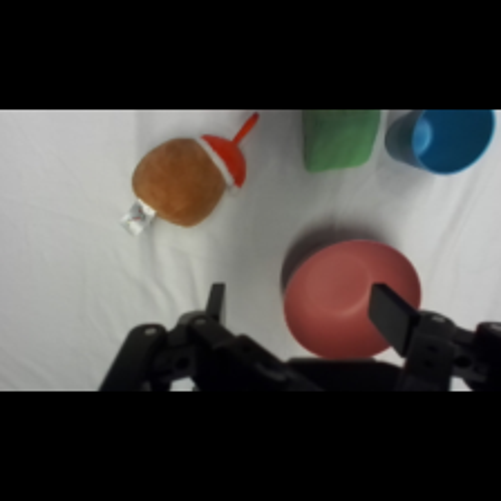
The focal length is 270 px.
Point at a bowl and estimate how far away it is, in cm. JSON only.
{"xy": [350, 296], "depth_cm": 41.2}
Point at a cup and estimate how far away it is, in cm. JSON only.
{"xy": [443, 137], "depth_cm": 32.5}
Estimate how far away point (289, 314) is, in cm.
38.0
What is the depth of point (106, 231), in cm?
39.2
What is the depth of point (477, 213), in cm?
37.9
